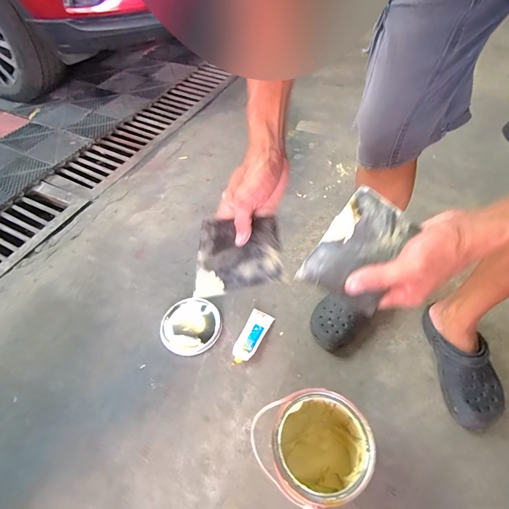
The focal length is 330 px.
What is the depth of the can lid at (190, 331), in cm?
81.4
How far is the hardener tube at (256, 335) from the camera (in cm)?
79.0
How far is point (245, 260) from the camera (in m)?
0.45
